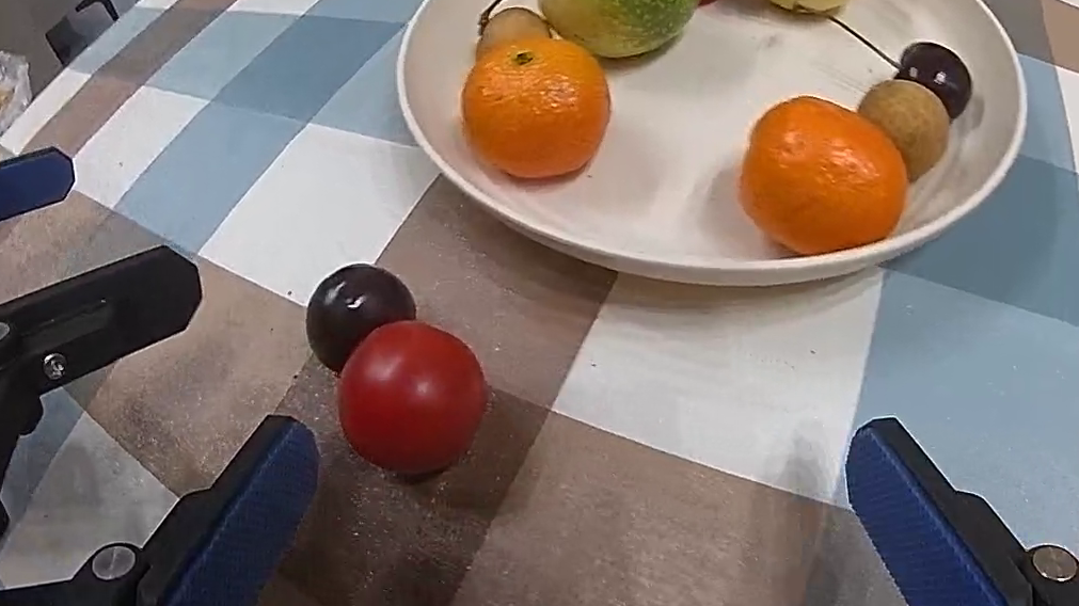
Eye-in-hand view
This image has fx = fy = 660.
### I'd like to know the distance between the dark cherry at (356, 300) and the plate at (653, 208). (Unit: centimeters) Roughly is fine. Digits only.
9

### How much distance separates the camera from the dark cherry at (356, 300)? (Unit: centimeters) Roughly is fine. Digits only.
16

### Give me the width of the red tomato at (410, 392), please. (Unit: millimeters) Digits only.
33

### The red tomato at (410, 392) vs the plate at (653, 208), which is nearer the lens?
red tomato

